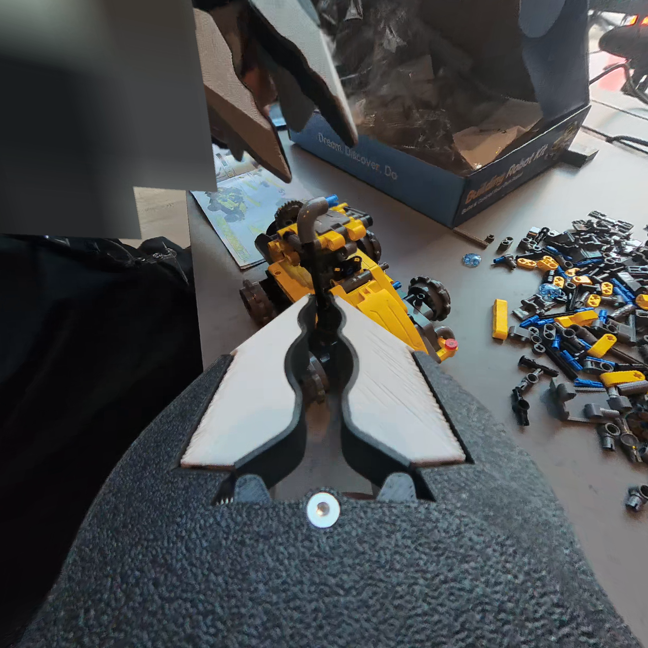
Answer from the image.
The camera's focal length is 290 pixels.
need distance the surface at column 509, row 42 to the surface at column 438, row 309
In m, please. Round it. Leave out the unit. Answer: 0.22
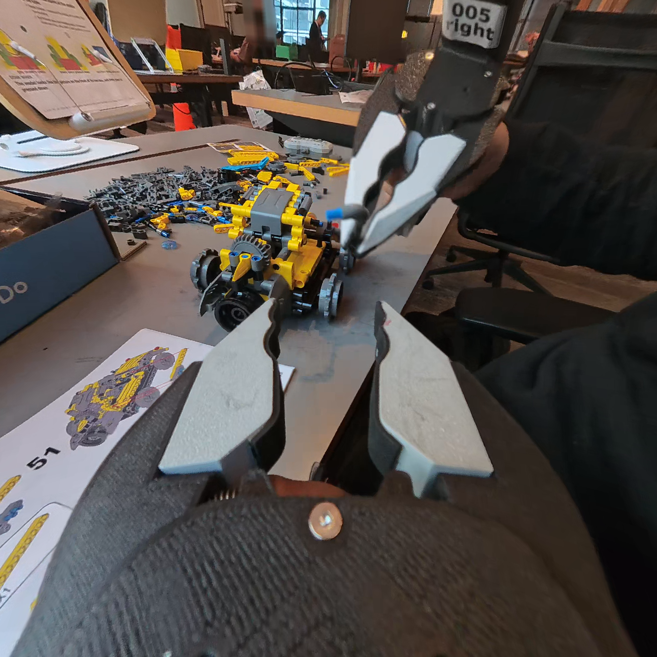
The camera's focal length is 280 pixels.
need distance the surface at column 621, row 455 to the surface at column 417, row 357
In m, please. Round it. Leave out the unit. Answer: 0.12
